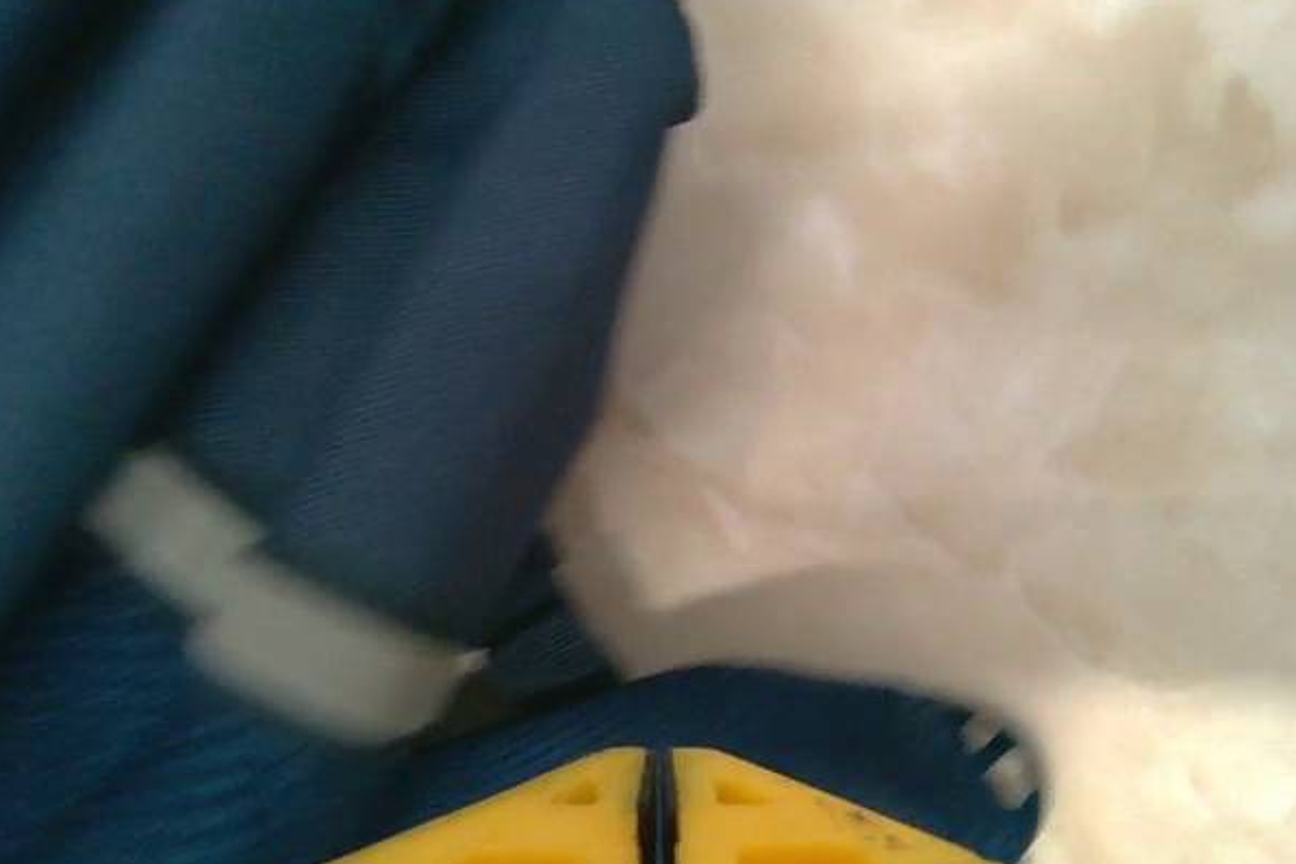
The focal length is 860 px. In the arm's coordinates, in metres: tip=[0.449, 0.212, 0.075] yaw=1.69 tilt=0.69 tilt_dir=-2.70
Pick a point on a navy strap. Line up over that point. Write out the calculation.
Navy strap: pixel (830, 721)
Going straight down, the gripper lands at: (727, 744)
Error right in the image: about 0.015 m
Error up in the image: about 0.003 m
Image right, in the arm's axes = (cos(yaw), sin(yaw)) = (cos(1.69), sin(1.69)) = (-0.119, 0.993)
Image up, in the arm's axes = (-sin(yaw), cos(yaw)) = (-0.993, -0.119)
Move = error right * image right + error up * image up = 0.015 * (-0.119, 0.993) + 0.003 * (-0.993, -0.119) = (-0.005, 0.015) m
Goal = tip + move = (0.449, 0.212) + (-0.005, 0.015) = (0.444, 0.227) m
Length of the move = sqrt((-0.005)^2 + 0.015^2) = 0.016 m
Lined up already (within 0.02 m)? 0.016 < 0.02, so yes
